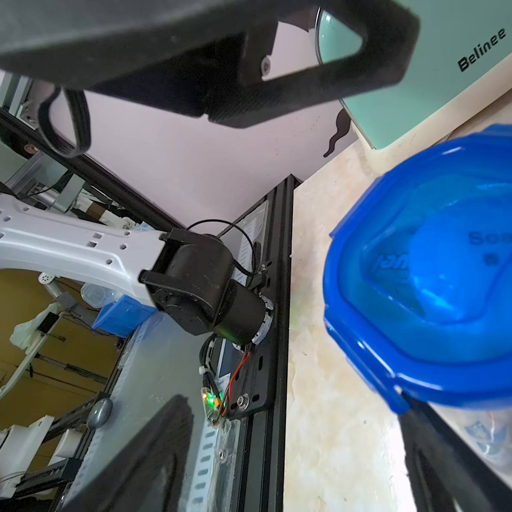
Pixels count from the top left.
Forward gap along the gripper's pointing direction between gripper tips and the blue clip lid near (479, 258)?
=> about 1.5 cm
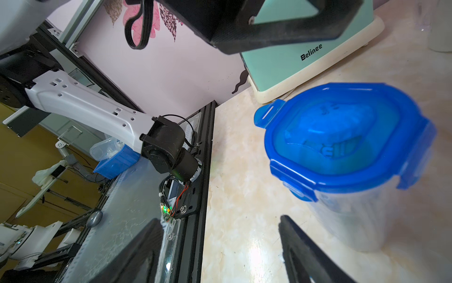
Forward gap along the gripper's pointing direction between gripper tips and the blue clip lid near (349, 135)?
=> about 2.5 cm
